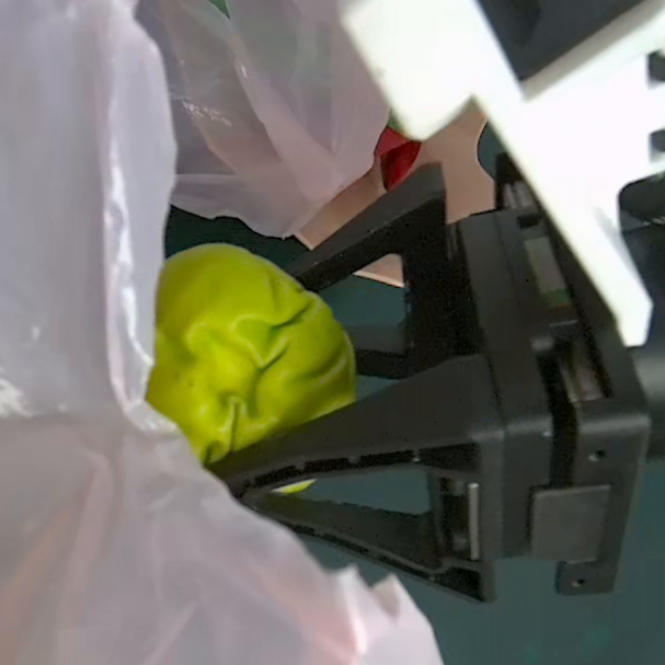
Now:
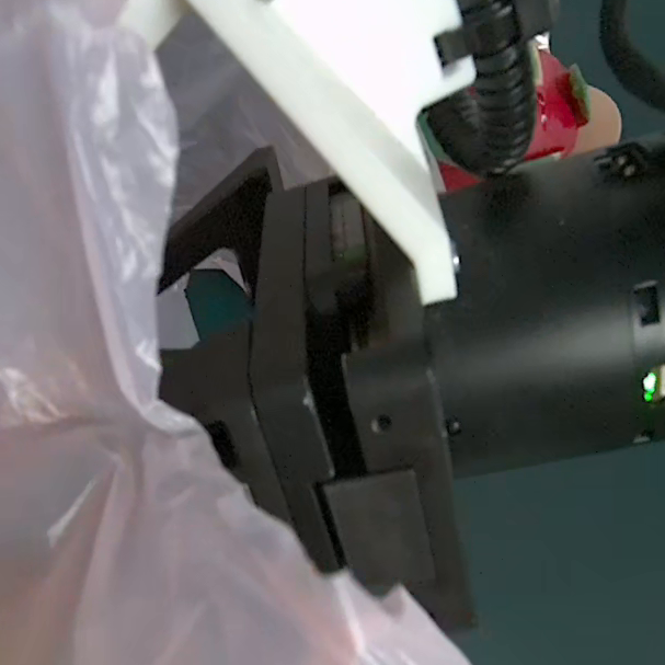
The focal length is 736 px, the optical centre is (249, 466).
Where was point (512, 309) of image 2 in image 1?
moved
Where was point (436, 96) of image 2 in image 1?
moved
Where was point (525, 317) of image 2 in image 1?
moved
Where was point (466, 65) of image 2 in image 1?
moved
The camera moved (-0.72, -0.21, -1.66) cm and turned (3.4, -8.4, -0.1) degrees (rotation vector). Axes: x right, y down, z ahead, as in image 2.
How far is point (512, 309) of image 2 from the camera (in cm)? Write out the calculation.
In image 1: it moved, so can't triangulate
Depth ≈ 13.1 cm
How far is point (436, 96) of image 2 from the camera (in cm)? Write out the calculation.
In image 1: it moved, so can't triangulate
Depth ≈ 13.1 cm
